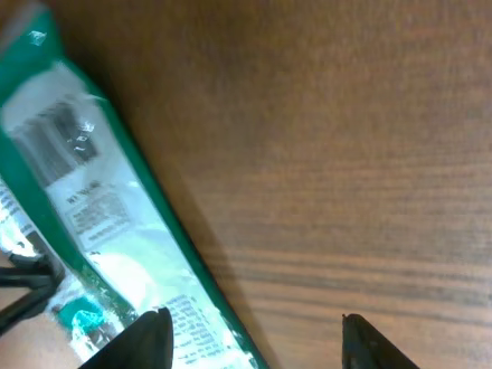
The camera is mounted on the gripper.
(1) Fingertips to the packet located at x=27, y=151: how far in meters? A rough figure will do. Number only.
Solution: 0.16
